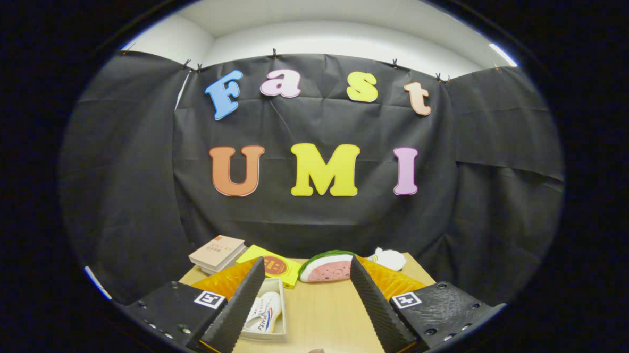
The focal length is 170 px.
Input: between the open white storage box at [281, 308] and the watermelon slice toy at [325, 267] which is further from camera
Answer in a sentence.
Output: The more distant is the watermelon slice toy.
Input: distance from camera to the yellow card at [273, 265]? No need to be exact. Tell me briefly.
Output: Maybe 60 centimeters.
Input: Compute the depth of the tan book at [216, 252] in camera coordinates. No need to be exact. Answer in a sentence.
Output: I'd say 58 centimeters.
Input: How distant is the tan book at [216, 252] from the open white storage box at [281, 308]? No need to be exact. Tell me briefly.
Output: roughly 42 centimeters
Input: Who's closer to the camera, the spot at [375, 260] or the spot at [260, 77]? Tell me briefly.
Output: Going with the spot at [375, 260].
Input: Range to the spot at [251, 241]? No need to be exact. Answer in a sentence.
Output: It's about 86 centimeters away.
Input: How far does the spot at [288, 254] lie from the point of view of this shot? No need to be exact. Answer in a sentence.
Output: The spot at [288, 254] sits about 86 centimeters away.
